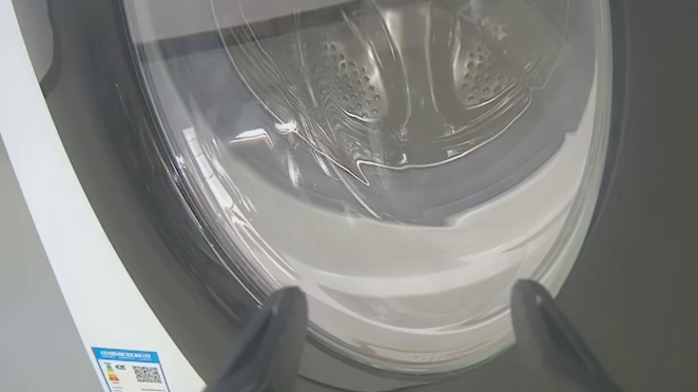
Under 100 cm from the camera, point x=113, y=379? yes
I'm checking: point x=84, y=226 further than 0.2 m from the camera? yes
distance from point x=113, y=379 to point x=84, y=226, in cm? approx. 19.2 cm
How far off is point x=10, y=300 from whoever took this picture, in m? approx. 0.776 m
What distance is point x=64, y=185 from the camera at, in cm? approx. 44.0 cm
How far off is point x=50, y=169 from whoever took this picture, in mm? approx. 433 mm
